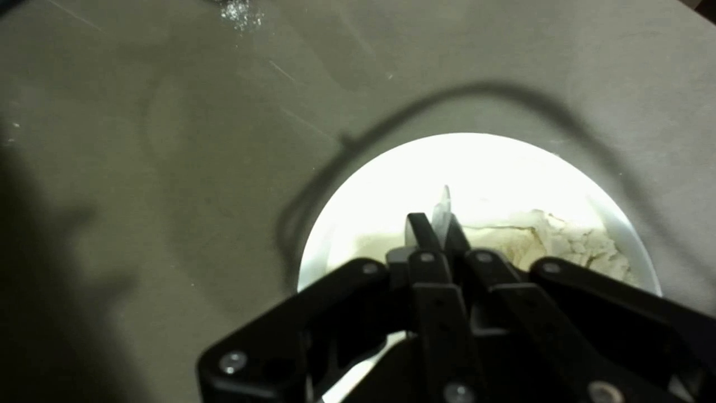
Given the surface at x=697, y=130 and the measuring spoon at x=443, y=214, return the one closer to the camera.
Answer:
The measuring spoon at x=443, y=214
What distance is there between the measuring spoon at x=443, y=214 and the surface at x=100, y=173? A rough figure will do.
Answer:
Roughly 0.33 m
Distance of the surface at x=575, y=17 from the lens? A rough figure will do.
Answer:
Roughly 0.25 m
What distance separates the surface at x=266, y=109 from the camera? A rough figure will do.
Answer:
Roughly 0.32 m
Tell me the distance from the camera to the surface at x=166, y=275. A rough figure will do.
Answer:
Roughly 0.33 m
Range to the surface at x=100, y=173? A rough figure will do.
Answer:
Roughly 0.37 m
